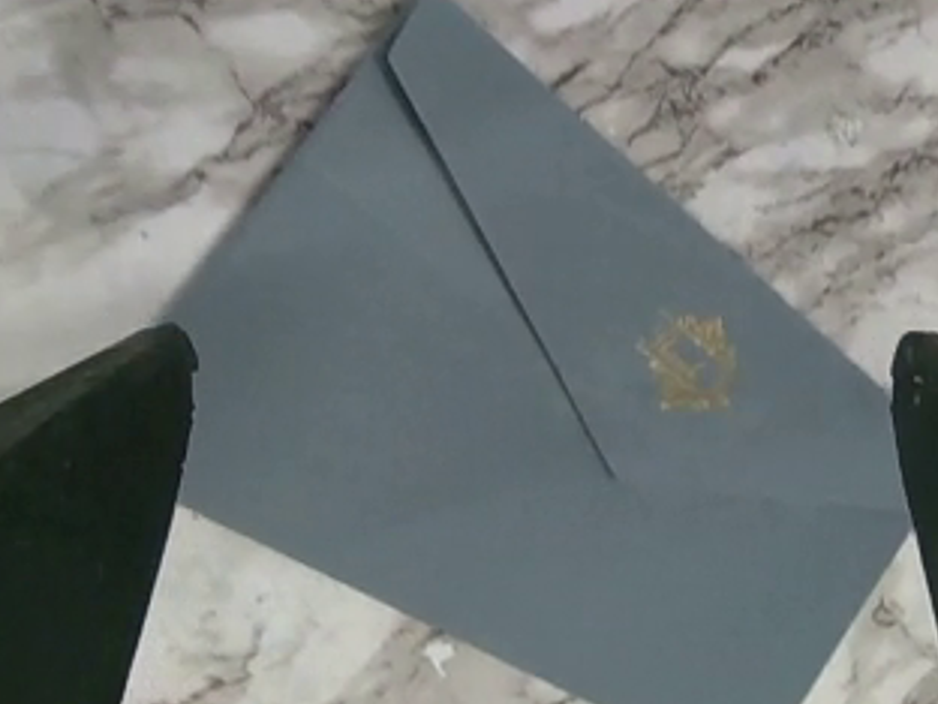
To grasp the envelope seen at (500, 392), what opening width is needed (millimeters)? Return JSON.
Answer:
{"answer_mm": 110}
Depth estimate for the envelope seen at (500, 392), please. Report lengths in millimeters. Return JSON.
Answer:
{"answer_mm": 262}
